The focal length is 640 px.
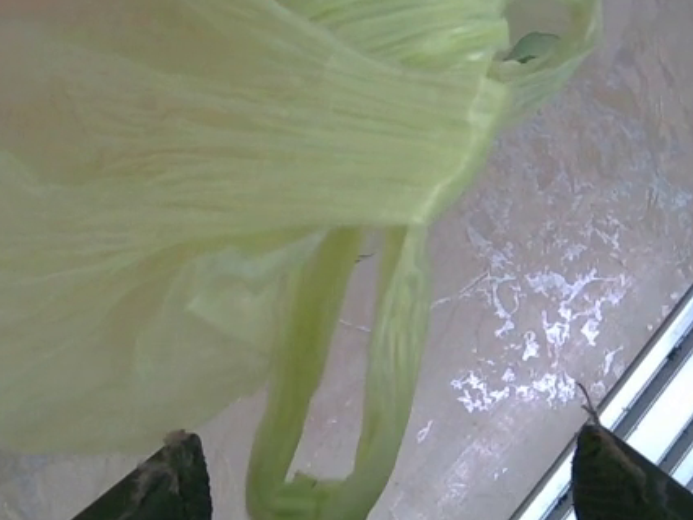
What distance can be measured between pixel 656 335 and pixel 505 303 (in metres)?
0.082

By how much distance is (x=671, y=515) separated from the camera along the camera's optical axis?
71mm

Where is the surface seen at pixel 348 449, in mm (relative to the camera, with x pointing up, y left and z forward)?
(-91, -2, 307)

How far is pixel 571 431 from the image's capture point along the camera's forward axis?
1.029 ft

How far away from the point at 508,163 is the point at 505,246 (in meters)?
0.043

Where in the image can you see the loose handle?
(285, 509)

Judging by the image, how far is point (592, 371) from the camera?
0.317 meters

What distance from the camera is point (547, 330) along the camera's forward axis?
1.040ft

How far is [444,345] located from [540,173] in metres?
0.102

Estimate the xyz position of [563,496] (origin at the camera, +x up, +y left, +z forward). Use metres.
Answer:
(-0.117, -0.108, 0.311)

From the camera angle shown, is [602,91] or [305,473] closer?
[305,473]

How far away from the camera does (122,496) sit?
0.258ft

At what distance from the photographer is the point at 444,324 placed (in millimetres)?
314

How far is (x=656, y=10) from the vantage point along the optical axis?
0.335 m

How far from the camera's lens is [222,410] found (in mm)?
302

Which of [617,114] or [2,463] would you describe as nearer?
[2,463]

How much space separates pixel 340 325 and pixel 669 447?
17.9 centimetres
